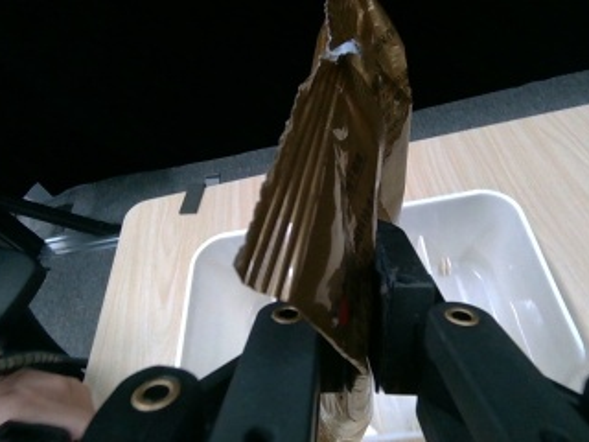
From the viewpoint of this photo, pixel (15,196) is 134 cm away.
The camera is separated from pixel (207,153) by 128 cm.
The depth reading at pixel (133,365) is 36 cm.
